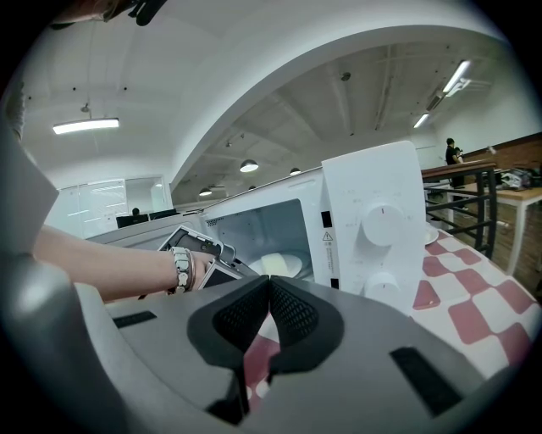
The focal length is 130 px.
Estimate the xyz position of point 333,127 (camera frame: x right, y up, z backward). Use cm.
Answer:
(196.1, 282.4, -340.9)

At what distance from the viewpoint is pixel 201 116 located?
1488 millimetres

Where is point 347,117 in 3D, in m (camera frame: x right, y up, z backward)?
(2.208, 2.871, -2.877)

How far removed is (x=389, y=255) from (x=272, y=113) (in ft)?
11.733

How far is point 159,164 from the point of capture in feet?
7.916

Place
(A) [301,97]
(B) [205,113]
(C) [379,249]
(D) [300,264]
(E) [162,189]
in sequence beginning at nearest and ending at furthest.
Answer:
(C) [379,249] → (D) [300,264] → (B) [205,113] → (A) [301,97] → (E) [162,189]

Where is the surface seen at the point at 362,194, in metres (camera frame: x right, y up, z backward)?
(0.087, 0.020, -0.107)

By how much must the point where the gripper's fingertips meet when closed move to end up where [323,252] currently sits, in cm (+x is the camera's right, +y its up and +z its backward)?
(8.0, 0.0, -6.6)

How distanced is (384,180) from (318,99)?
141.47 inches

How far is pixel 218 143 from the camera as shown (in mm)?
3052

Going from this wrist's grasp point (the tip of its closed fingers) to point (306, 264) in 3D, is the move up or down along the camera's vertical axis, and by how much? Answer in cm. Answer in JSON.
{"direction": "down", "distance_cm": 6.7}

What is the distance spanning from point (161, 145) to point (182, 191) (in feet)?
7.085

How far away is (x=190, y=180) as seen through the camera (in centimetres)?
450.5

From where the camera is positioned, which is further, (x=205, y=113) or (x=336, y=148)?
(x=336, y=148)

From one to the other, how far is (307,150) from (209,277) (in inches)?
215.93

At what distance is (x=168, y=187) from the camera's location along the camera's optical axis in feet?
8.582

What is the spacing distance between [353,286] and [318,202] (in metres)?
0.115

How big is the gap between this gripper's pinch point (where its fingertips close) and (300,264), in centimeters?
21.3

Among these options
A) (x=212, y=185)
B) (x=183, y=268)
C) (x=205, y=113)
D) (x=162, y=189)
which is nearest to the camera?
(x=183, y=268)

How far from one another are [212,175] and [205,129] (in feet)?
11.868

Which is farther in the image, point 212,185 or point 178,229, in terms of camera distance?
point 212,185

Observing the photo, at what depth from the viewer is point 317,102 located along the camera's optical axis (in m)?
2.392

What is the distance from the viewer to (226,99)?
1135mm

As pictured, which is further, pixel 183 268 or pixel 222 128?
pixel 222 128

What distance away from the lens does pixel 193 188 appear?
4581 mm

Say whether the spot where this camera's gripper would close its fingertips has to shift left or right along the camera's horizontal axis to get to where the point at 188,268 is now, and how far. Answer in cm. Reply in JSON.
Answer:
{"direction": "left", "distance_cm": 9.9}

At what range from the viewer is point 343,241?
0.417ft
